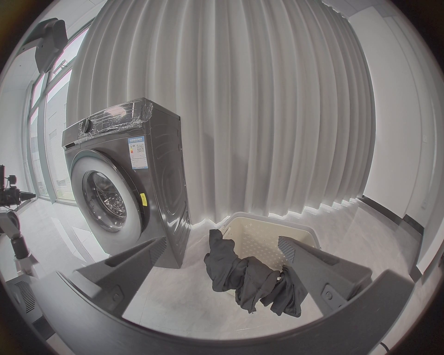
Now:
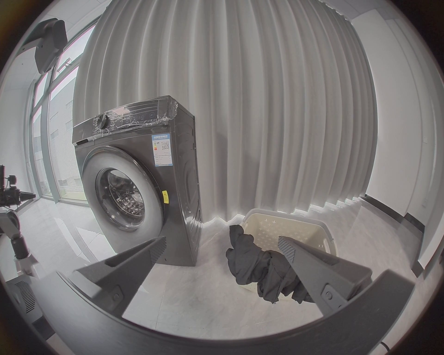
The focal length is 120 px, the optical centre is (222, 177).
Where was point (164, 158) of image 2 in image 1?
[139, 161]
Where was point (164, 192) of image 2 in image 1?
[142, 195]
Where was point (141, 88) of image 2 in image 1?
[130, 90]
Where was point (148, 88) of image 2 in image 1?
[137, 89]
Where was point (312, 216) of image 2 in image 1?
[306, 218]
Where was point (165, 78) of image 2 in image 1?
[152, 79]
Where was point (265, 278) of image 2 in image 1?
[242, 286]
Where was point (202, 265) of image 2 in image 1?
[187, 267]
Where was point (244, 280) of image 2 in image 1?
[220, 288]
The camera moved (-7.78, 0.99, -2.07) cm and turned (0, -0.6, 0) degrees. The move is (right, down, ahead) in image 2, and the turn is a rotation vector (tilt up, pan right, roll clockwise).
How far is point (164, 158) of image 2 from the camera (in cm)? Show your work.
Match in image 1: (139, 161)
Lens distortion: too large to triangulate
Estimated depth ≈ 38.5 cm
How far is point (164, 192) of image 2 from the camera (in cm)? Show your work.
Match in image 1: (142, 195)
Lens distortion: too large to triangulate
Estimated depth ≈ 42.3 cm
